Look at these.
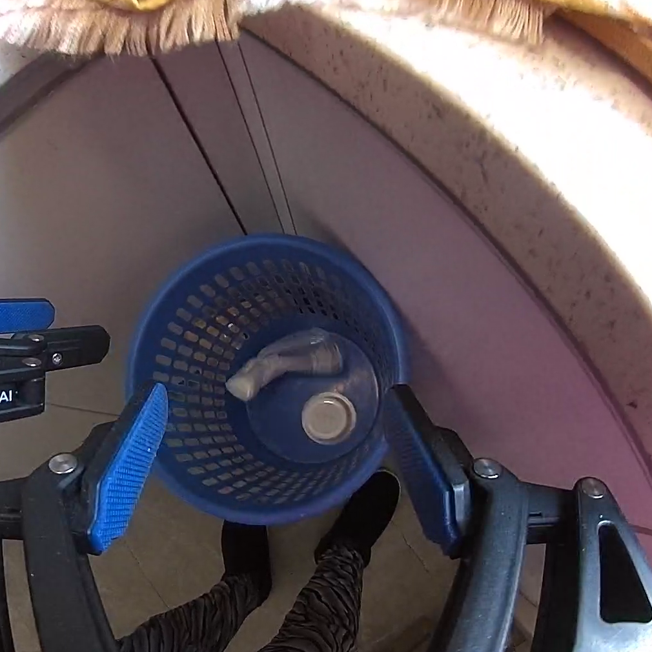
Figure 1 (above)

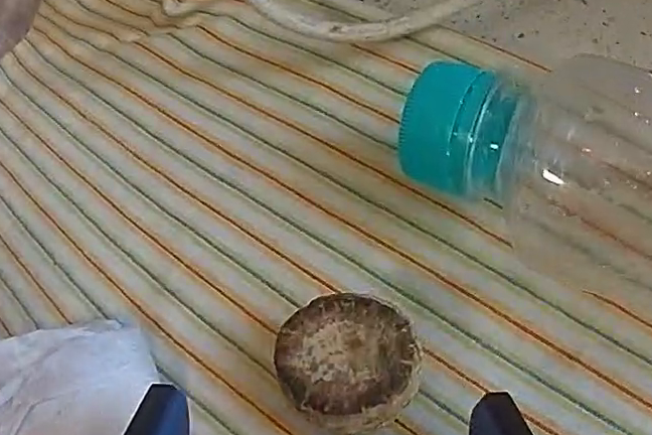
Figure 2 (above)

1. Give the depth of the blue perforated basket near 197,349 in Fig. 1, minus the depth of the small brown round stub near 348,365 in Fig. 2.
31.4 cm
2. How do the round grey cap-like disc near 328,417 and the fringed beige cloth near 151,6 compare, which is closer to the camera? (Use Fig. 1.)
the fringed beige cloth
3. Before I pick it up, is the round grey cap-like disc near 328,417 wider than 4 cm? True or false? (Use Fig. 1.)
true
